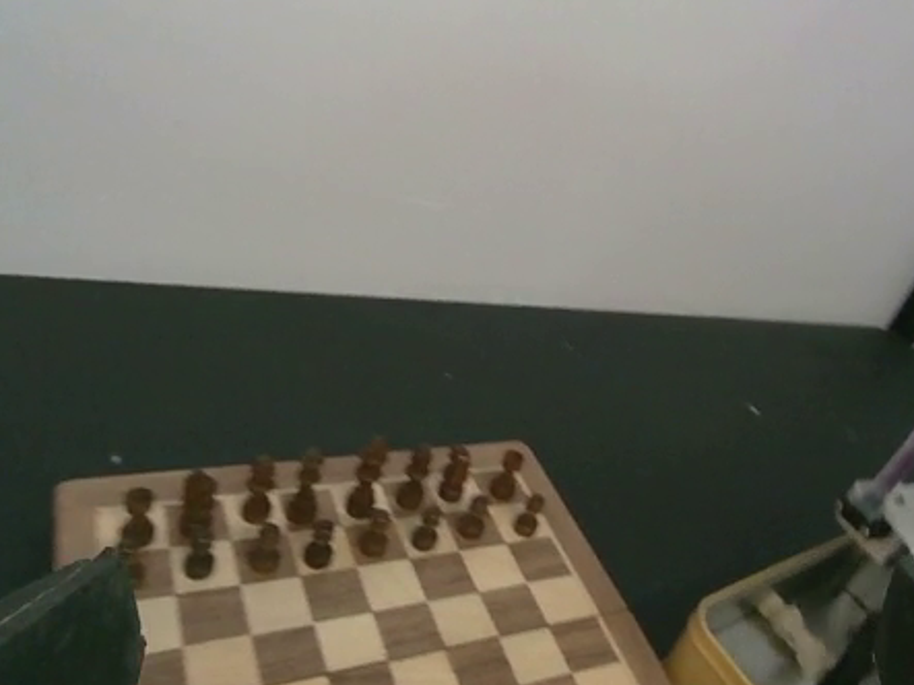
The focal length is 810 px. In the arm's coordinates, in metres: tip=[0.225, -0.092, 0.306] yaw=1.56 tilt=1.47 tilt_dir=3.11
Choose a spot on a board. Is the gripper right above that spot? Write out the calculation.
Board: at (465, 675)
Going straight down, the gripper lands: below the image
Offset right in the image ≈ 0.052 m
Offset up in the image ≈ 0.187 m
Image right, in the arm's axes = (cos(yaw), sin(yaw)) = (cos(1.56), sin(1.56)) = (0.011, 1.000)
Image up, in the arm's axes = (-sin(yaw), cos(yaw)) = (-1.000, 0.011)
Move = offset right × image right + offset up × image up = 0.052 × (0.011, 1.000) + 0.187 × (-1.000, 0.011) = (-0.186, 0.054) m
Goal = tip + move = (0.225, -0.092) + (-0.186, 0.054) = (0.039, -0.038) m
Length of the move = √((-0.186)² + 0.054²) = 0.194 m
Lined up (within 0.02 m)? 0.194 ≥ 0.02, so no
